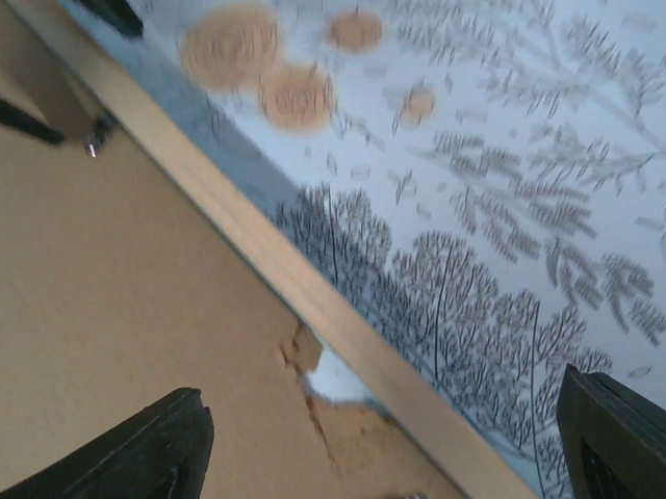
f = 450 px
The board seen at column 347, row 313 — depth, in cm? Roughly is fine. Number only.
15
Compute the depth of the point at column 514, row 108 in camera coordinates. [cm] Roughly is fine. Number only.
17
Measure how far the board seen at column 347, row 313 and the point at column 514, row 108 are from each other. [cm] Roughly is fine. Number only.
10
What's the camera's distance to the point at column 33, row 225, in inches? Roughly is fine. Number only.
7
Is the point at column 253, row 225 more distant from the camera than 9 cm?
yep
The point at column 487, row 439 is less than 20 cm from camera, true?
yep
